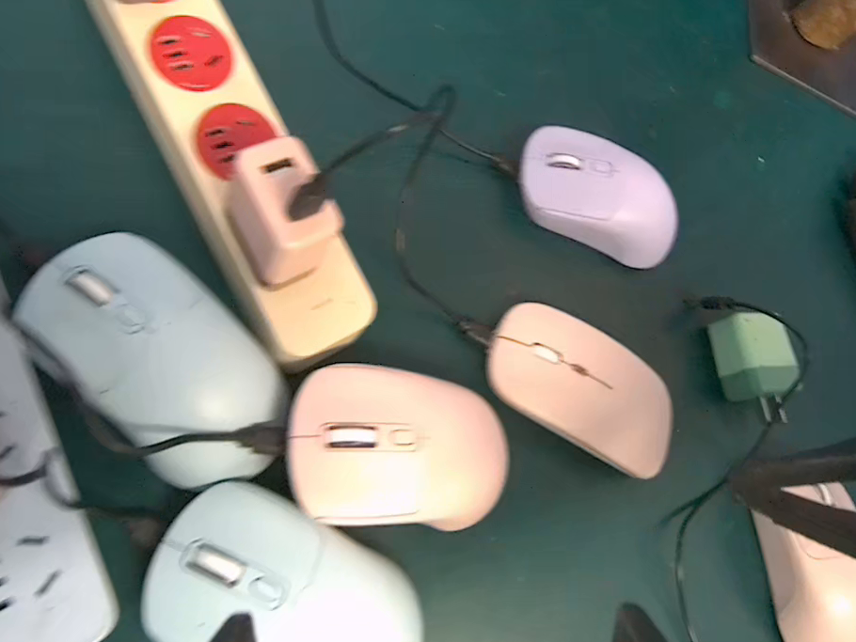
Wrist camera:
### Tapping the lilac mouse at column 604, row 195 on its left side as the camera sees it: will that move the lilac mouse at column 604, row 195 away from the green charger?
no

### If a vertical line is drawn on the image halfway between the white power strip at column 11, row 577 and the flat pink mouse at column 584, row 385, is the white power strip at column 11, row 577 to its left or right?
left

### Gust hitting the green charger on its outward-facing side: would it move left or right in the photo?
left

### Poking the flat pink mouse at column 584, row 385 so it drifts away from the white power strip at column 11, row 577: left or right side, as the camera sees it?
left

### If the lilac mouse at column 604, row 195 were exchanged with the cream power strip at column 207, row 107, would the lilac mouse at column 604, row 195 have to travel leftward in the camera's view?
yes

### Ranking the objects by how close they appear to the image's bottom edge, closest first, does the flat pink mouse at column 584, row 385 rank above the cream power strip at column 207, row 107?
yes

